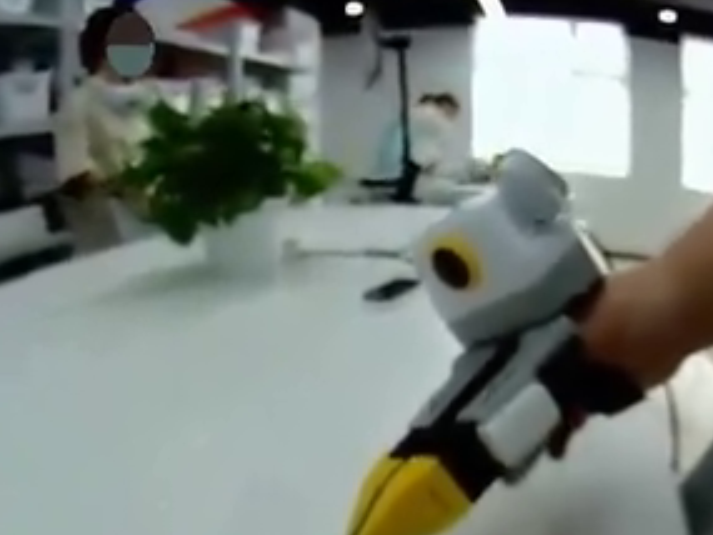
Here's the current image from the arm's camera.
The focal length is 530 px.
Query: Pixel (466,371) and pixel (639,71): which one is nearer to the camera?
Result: pixel (466,371)
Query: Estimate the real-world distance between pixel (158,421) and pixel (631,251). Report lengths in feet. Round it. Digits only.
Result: 17
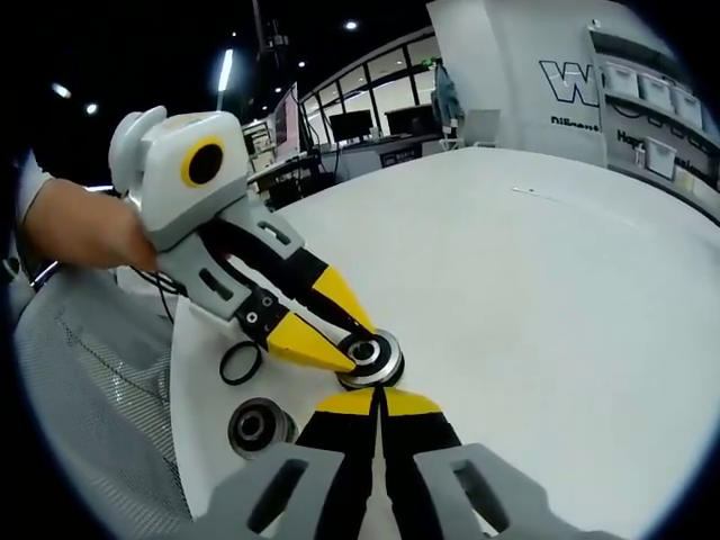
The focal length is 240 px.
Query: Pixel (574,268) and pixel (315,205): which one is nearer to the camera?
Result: pixel (574,268)
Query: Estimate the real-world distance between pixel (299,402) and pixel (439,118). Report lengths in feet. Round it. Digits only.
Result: 8
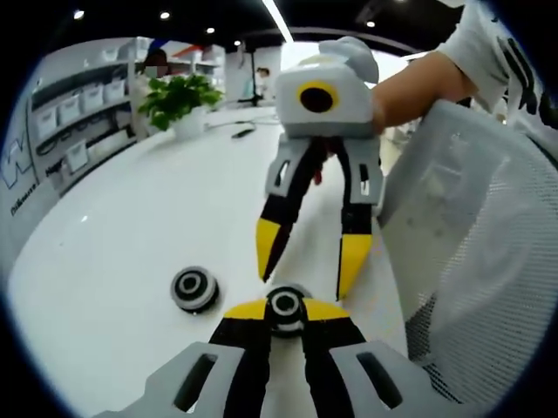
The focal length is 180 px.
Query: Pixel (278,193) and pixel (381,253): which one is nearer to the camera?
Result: pixel (278,193)
